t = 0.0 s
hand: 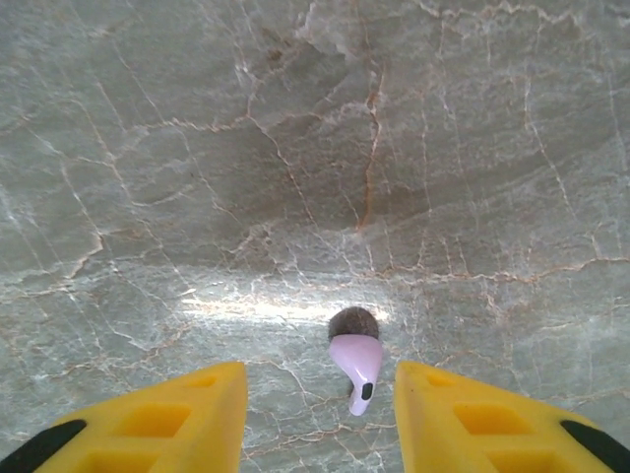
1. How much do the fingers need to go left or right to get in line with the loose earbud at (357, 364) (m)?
0.011 metres right
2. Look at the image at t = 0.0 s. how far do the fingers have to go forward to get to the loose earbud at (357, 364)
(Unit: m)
about 0.017 metres
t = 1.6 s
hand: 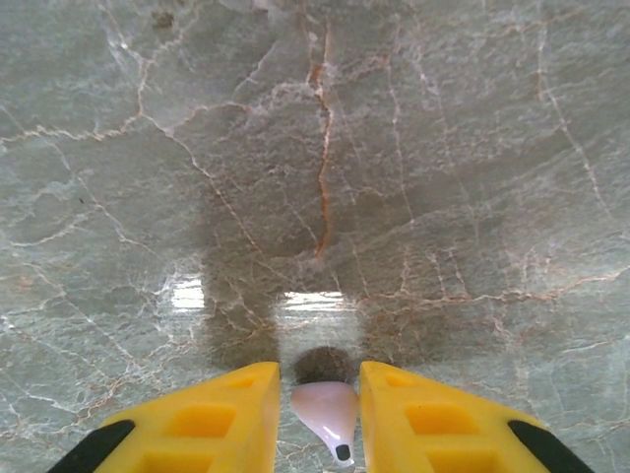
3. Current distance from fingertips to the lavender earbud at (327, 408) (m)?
about 0.007 metres
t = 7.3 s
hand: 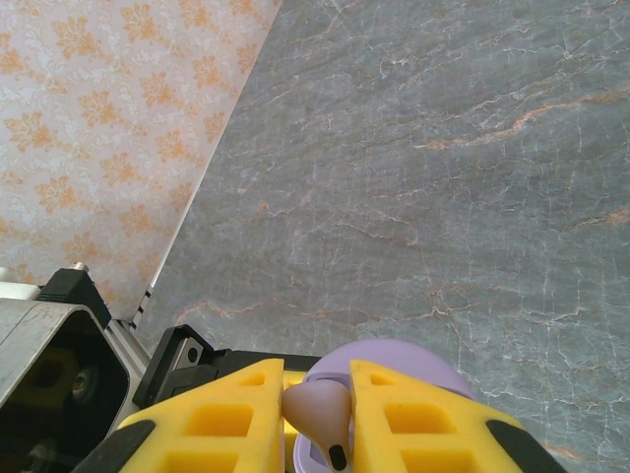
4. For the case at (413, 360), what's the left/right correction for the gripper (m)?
0.025 metres right
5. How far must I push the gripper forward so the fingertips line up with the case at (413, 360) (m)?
about 0.009 metres
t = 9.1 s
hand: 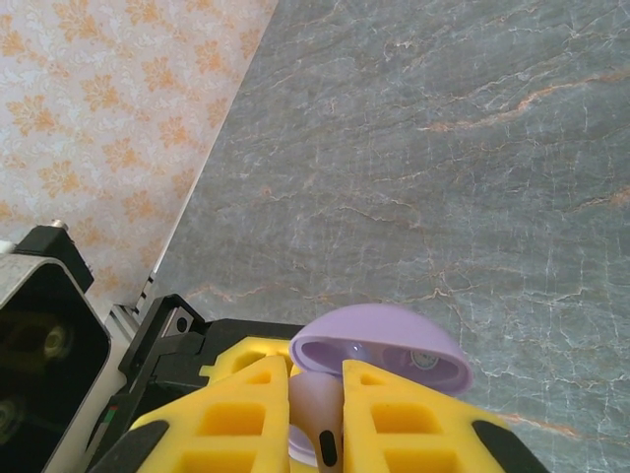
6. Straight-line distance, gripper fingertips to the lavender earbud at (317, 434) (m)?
about 0.019 metres
